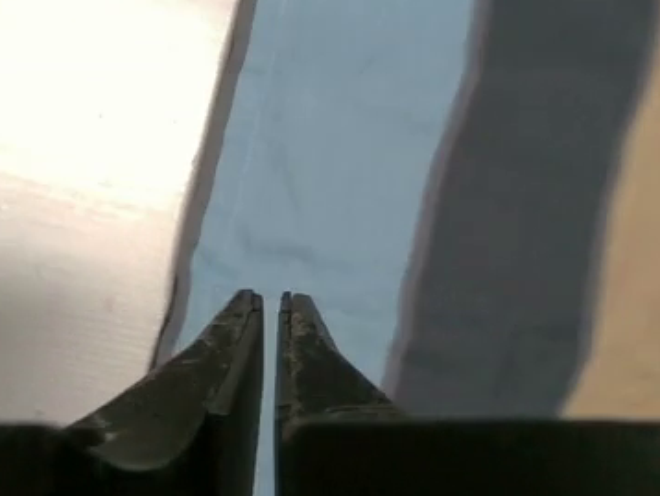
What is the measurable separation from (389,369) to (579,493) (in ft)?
1.095

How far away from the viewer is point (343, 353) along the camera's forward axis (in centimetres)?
35.0

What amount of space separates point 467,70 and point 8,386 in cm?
25.7

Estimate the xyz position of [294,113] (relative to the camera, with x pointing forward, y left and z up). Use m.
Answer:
(0.327, 0.016, 0.061)

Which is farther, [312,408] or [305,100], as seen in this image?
[305,100]

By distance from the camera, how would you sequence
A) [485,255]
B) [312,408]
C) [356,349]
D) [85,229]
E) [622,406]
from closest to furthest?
[312,408]
[85,229]
[356,349]
[485,255]
[622,406]

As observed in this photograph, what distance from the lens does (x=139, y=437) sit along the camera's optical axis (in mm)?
75

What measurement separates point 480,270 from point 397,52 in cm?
11.9

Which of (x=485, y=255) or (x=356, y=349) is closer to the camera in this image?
(x=356, y=349)

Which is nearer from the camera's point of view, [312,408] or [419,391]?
[312,408]

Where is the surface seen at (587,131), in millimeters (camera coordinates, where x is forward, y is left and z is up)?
(396, -139, 63)

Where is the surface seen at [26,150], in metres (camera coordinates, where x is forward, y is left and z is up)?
(0.286, 0.123, 0.039)

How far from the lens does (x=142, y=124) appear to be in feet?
0.999

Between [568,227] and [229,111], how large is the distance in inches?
7.78

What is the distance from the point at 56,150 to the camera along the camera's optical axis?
0.291 meters

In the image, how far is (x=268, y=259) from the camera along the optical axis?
329 millimetres

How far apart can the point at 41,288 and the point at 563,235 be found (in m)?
0.267

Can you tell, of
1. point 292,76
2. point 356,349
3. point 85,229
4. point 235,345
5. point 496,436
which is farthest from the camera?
point 356,349

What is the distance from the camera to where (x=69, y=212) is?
0.968 ft

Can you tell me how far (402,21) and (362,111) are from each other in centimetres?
4.9

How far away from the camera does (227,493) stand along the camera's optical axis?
0.086m

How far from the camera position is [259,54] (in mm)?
319

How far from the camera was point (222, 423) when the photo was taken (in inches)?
3.22
